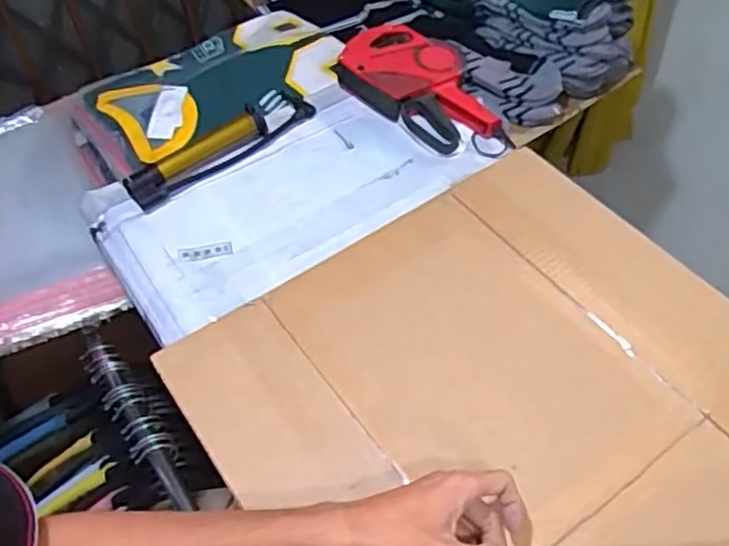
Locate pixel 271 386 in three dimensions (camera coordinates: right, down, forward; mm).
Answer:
(-88, 109, 656)

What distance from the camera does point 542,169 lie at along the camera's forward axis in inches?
31.91

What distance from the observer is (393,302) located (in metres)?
0.711

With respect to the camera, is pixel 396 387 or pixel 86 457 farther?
pixel 86 457

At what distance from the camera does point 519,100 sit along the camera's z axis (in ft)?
3.449

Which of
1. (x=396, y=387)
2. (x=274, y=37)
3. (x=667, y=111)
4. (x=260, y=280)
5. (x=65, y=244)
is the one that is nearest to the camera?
(x=396, y=387)

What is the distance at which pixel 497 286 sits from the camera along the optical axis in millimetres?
717

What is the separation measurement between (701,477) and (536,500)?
0.468 ft

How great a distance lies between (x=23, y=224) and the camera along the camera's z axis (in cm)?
94.0

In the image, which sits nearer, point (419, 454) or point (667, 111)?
point (419, 454)

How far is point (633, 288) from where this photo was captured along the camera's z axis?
72.4cm

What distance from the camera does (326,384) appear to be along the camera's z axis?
659mm

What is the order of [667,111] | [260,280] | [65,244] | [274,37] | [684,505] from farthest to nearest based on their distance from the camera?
[667,111] → [274,37] → [65,244] → [260,280] → [684,505]

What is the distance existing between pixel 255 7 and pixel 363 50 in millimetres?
414

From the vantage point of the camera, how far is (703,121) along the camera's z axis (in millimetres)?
1729

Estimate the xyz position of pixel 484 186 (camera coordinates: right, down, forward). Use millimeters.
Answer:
(140, -102, 813)

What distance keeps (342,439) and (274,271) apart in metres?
0.213

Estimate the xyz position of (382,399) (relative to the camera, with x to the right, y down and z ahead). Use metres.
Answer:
(0.017, 0.120, 0.652)

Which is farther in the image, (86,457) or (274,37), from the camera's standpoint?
(274,37)

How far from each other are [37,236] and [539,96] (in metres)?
0.746

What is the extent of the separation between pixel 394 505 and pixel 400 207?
38.3 cm

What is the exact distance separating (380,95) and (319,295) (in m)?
0.326

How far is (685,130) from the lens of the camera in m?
1.760
